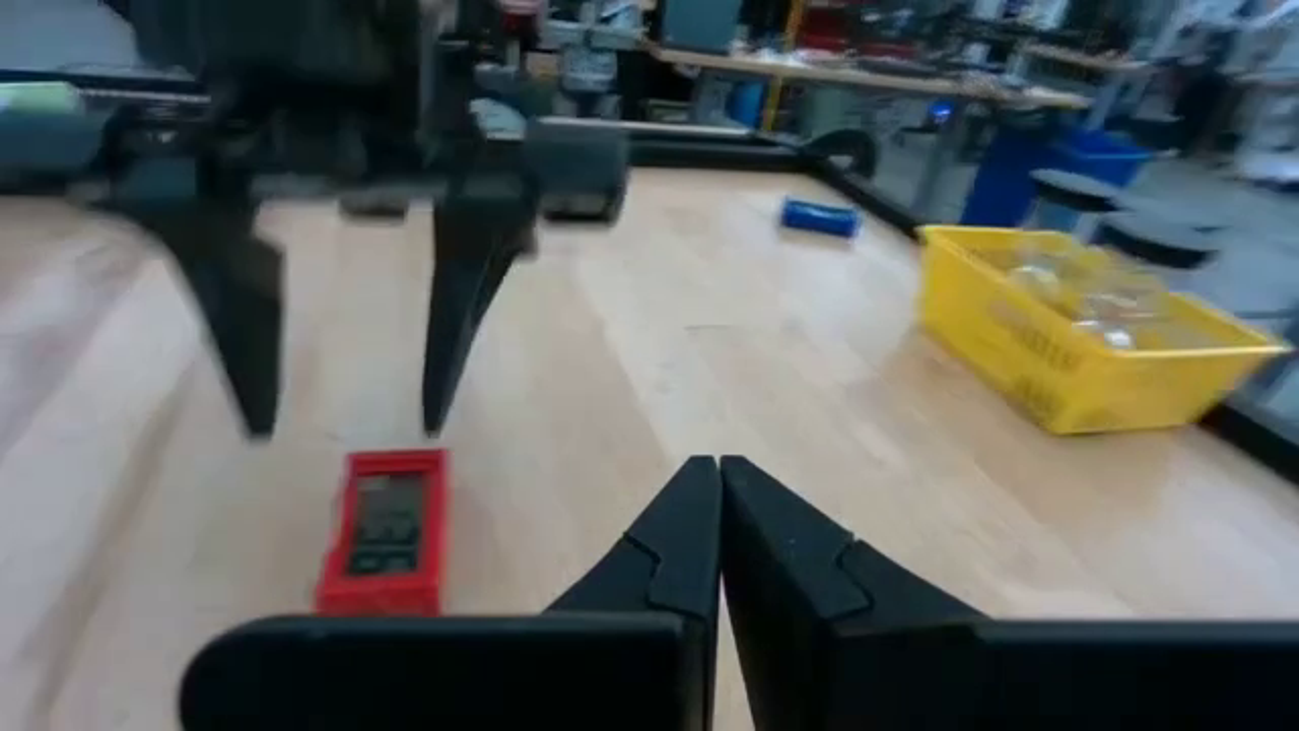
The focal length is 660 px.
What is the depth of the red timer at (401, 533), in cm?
20.5
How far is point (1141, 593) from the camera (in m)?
0.246
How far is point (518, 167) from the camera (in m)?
0.197
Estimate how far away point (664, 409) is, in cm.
30.6
